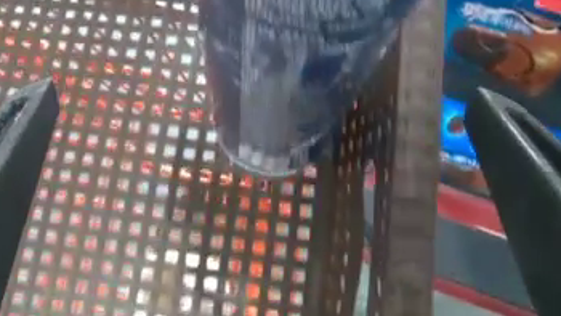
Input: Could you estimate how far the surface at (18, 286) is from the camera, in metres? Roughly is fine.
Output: 0.26 m or so.
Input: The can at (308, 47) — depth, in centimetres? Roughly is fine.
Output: Roughly 12 cm from the viewpoint.
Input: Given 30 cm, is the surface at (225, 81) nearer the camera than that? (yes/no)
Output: yes
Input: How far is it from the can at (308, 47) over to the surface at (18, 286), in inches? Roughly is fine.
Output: They're about 9 in apart.
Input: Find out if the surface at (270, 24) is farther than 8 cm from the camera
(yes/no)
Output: yes
